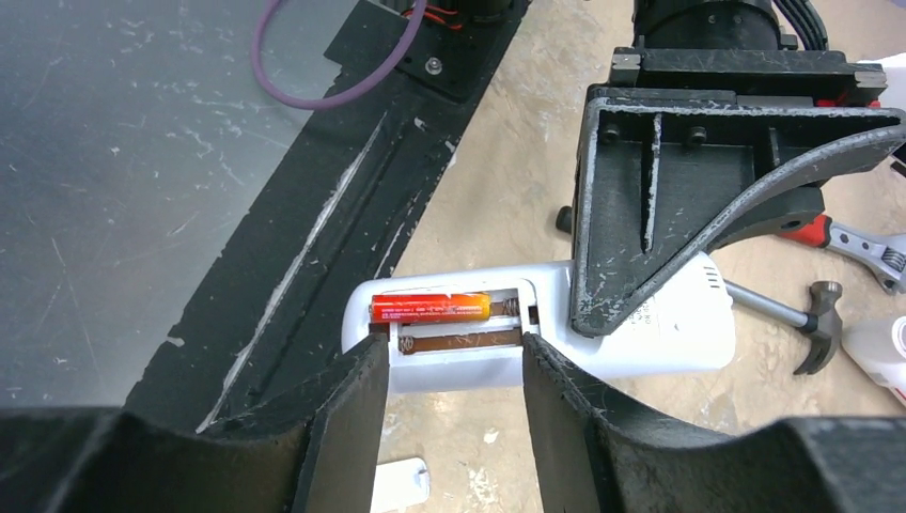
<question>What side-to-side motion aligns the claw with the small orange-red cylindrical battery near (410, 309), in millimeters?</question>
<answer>Left: 15 mm.</answer>
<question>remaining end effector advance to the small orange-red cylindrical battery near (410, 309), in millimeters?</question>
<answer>15 mm.</answer>
